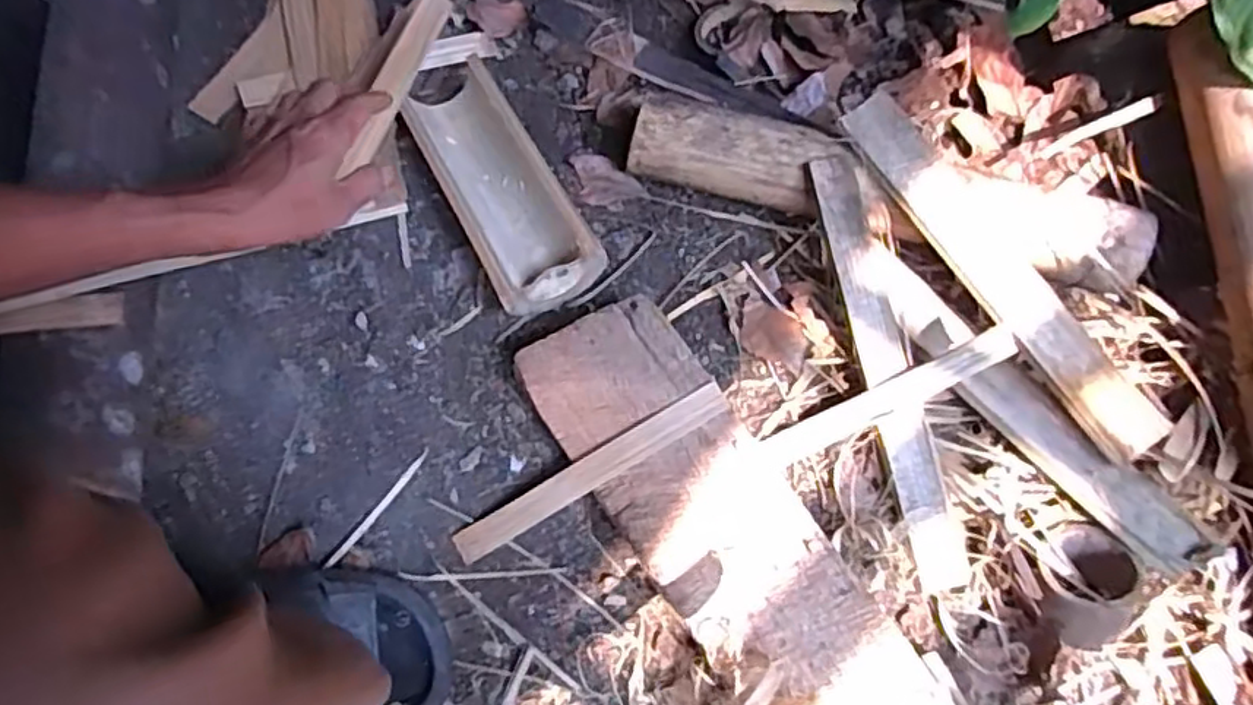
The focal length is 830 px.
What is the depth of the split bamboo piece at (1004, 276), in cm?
65.6
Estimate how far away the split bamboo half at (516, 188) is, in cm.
70.4
